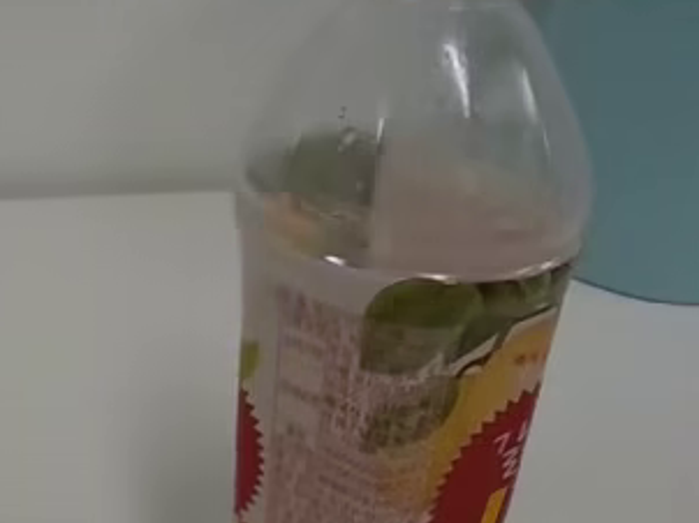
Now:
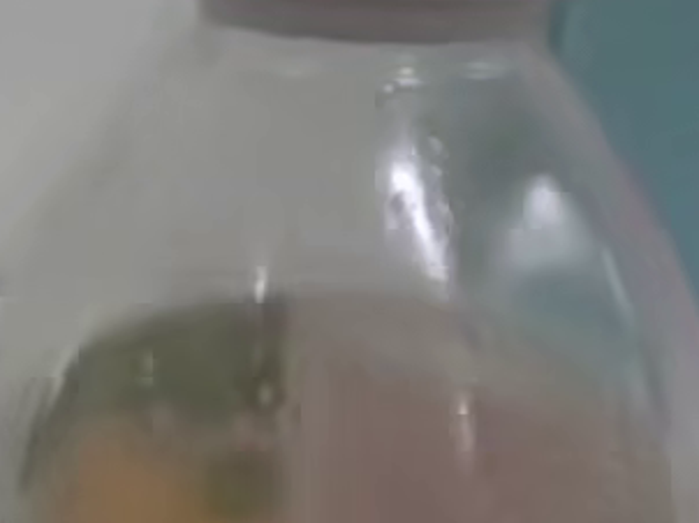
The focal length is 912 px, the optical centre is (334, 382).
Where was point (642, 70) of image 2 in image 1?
[612, 21]
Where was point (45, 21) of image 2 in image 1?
out of view
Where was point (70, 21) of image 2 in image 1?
out of view
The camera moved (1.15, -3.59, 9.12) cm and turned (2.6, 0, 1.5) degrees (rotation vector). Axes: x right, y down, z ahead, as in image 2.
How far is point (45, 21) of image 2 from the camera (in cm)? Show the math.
Same point in image 1: out of view, so can't triangulate
Depth ≈ 36.7 cm
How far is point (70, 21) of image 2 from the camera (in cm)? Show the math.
Same point in image 1: out of view, so can't triangulate
Depth ≈ 37.0 cm
